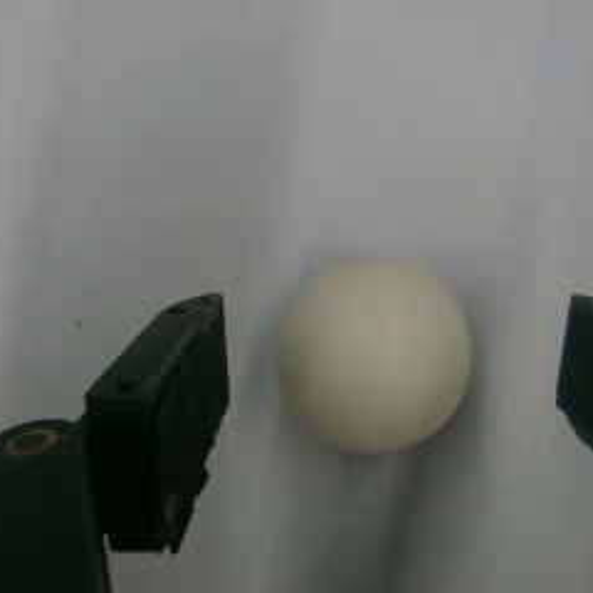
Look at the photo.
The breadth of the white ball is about 3.8 cm.
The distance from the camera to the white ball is 9.8 cm.
